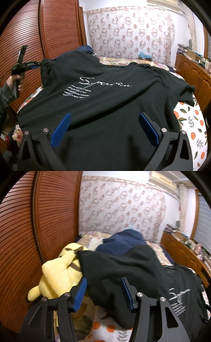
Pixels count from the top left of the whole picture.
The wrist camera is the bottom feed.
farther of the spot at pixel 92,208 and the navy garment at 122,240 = The spot at pixel 92,208
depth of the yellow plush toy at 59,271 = 0.283 meters
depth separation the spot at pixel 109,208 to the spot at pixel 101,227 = 0.275 meters
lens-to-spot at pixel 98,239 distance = 1.023 meters
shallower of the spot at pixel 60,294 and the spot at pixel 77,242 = The spot at pixel 60,294
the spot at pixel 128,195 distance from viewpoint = 1.335 meters
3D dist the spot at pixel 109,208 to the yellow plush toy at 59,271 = 1.776 meters
